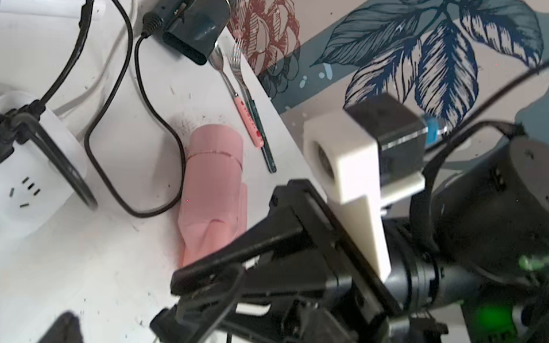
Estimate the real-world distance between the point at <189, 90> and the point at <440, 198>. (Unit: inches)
14.0
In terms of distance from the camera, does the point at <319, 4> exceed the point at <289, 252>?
yes
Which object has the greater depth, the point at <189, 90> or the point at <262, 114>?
point at <262, 114>
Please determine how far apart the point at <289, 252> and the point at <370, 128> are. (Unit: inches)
3.5
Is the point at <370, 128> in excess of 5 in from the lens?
yes
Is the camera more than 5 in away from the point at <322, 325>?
no
